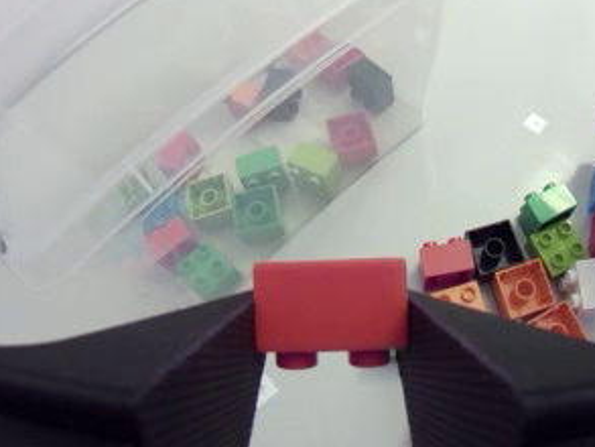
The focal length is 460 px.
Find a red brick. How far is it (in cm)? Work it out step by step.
Pixel: (332, 303)
Opposite edges: (329, 261), (331, 353)
Span in pixels = √((331 − 329)² + (353 − 261)²) = 92 px
True span ≈ 2.0 cm
Depth = focal length × true span / span in pixels = 460 × 2.0 / 92 = 10.0 cm
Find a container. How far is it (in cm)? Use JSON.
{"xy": [106, 70], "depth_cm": 29.5}
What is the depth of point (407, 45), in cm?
25.1
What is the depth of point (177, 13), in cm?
30.9
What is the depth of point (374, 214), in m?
0.324
